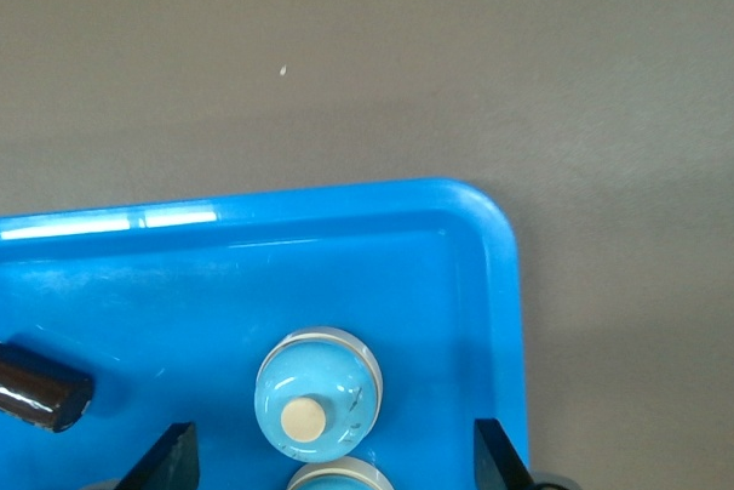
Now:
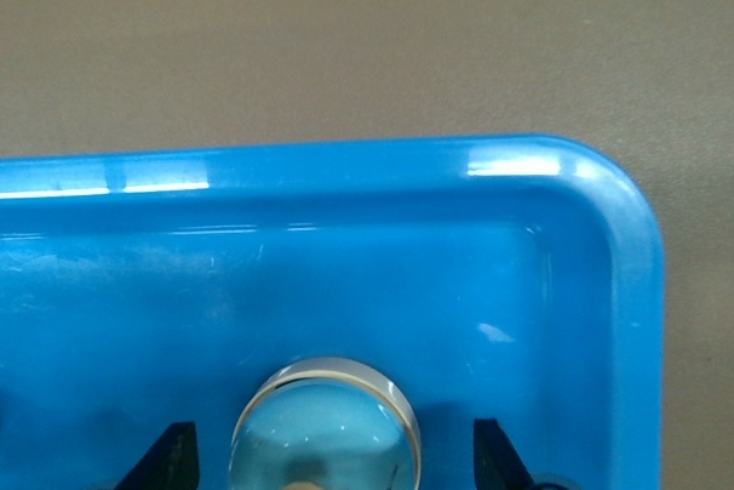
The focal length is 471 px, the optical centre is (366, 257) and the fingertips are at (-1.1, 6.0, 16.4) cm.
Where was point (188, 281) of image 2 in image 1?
[221, 280]
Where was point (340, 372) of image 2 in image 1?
[325, 334]
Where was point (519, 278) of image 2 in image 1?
[437, 266]
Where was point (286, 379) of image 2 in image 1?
[290, 340]
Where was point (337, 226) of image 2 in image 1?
[320, 238]
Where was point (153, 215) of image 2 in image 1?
[196, 237]
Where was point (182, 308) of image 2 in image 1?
[219, 298]
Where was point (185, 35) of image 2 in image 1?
[212, 117]
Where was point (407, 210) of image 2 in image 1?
[364, 226]
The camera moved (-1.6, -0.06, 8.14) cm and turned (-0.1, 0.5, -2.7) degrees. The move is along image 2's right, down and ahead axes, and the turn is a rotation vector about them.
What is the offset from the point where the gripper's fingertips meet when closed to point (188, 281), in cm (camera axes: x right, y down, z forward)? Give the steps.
Match in image 1: (221, 280)
Lens distortion: small
Without the rotation = (221, 280) rotated by (0.1, -0.5, 2.7) degrees = (216, 272)
Shift in x = 216 - 188 = 28 px
Pixels from centre = 216 - 366 = -150 px
Depth = (focal length · move right - pixels from centre · move ahead) / shift = (471 · (-1.6) - (-150) · 8.14) / 28 = (-753.6 - (-1221)) / 28 = 467.4 / 28 = 16.7 cm
Right of the camera = (x - centre x) · depth / focal length = (188 - 366) · 16.7 / 471 = -6.3 cm
Down from the camera = (y - centre y) · depth / focal length = (281 - 257) · 16.7 / 471 = 0.9 cm
Offset = (right, down, depth) - fingertips = (-6.3, 0.9, 16.7) - (-1.1, 6.0, 16.4) = (-5.2, -5.1, 0.3) cm
Between the fingers? no
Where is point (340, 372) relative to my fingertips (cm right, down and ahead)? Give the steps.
Match in image 1: (325, 334)
Lens distortion: small
Without the rotation = (325, 334) rotated by (0.1, -0.5, 2.7) degrees = (317, 331)
Shift in y = 331 - 372 = -41 px
Pixels from centre = 331 - 257 = 74 px
Depth = (focal length · move down - pixels from centre · move ahead) / shift = (471 · (-0.06) - 74 · 8.14) / (-41) = (-28.26 - 602.36) / (-41) = -630.62 / (-41) = 15.4 cm
Right of the camera = (x - centre x) · depth / focal length = (340 - 366) · 15.4 / 471 = -0.9 cm
Down from the camera = (y - centre y) · depth / focal length = (372 - 257) · 15.4 / 471 = 3.8 cm
Offset = (right, down, depth) - fingertips = (-0.9, 3.8, 15.4) - (-1.1, 6.0, 16.4) = (0.2, -2.2, -1.0) cm
Between the fingers? no
